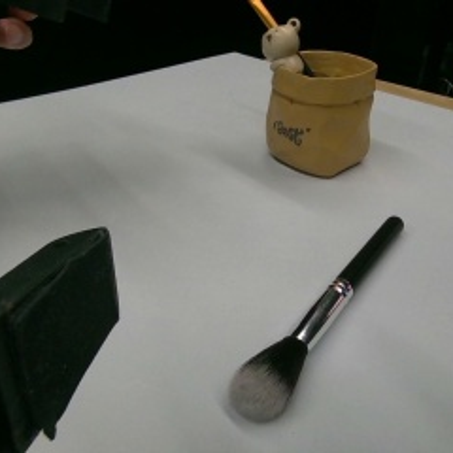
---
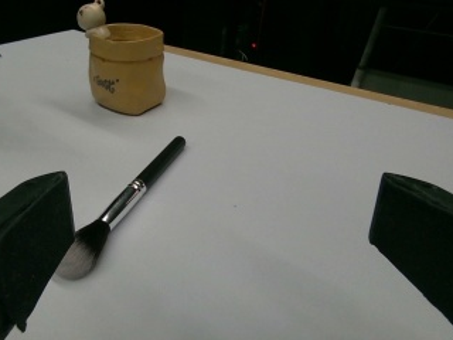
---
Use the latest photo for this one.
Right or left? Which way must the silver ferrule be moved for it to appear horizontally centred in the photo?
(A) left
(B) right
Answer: (B) right
